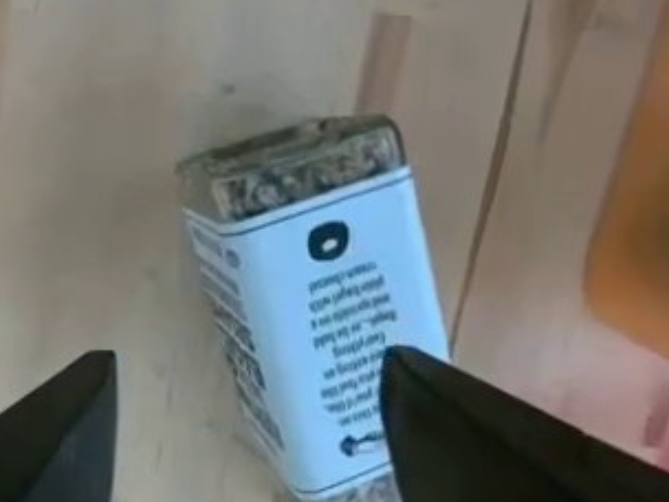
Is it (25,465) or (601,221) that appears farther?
(601,221)

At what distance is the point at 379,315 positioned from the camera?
0.508 feet

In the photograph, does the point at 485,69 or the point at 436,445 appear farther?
the point at 485,69

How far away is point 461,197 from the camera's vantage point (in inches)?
8.19

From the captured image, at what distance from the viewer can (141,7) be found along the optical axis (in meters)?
0.164

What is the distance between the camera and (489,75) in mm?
205

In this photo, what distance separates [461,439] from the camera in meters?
0.085

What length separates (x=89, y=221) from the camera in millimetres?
168

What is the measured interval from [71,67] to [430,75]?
93 millimetres

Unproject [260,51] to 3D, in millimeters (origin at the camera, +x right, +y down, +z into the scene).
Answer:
(-18, -49, 178)

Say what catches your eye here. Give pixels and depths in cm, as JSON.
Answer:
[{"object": "jar", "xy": [315, 370], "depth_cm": 15.2}]

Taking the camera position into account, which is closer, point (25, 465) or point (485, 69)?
point (25, 465)

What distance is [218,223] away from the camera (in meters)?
0.144

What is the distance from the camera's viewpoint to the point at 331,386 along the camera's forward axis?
15.4 cm

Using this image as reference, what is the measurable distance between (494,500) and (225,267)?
0.084 metres

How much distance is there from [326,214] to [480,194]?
7.8 cm

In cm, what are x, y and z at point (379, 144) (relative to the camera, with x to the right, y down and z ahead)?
(0.8, -2.1, 14.6)

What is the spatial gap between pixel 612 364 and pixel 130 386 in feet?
0.492
